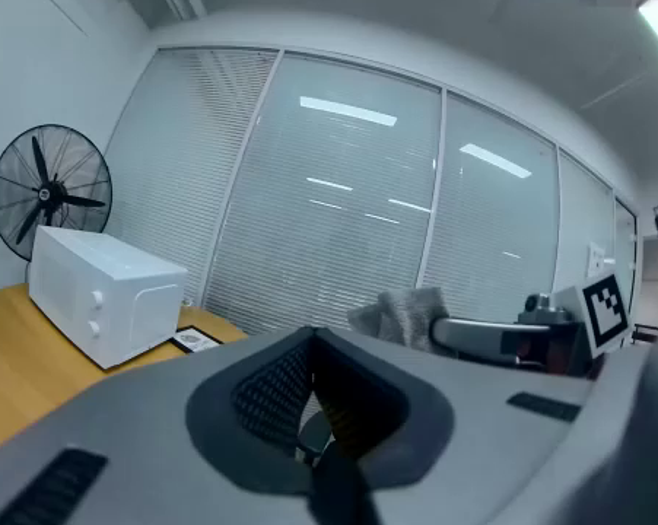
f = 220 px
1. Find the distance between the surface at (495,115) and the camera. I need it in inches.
43.2 in.
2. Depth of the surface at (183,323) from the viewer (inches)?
31.2 in.
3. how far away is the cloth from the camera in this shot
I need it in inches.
8.2 in.
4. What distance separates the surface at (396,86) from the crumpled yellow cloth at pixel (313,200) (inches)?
No crumpled yellow cloth in this image.
